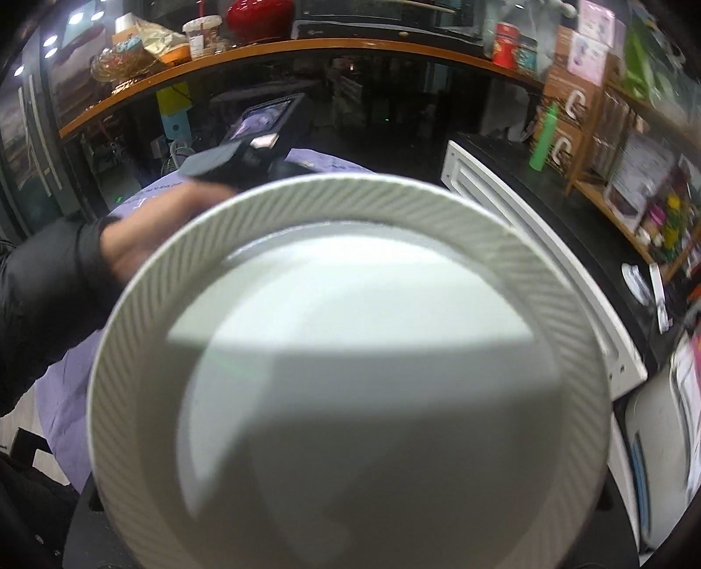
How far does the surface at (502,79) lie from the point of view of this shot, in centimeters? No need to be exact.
approx. 59 cm
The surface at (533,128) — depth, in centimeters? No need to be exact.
approx. 62 cm
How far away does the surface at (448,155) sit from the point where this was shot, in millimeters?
approx. 716 mm
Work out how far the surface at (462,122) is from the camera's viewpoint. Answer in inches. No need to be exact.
approx. 42 in
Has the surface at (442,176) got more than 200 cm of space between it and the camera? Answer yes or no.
no
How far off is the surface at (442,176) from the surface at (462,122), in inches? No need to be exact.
approx. 23 in
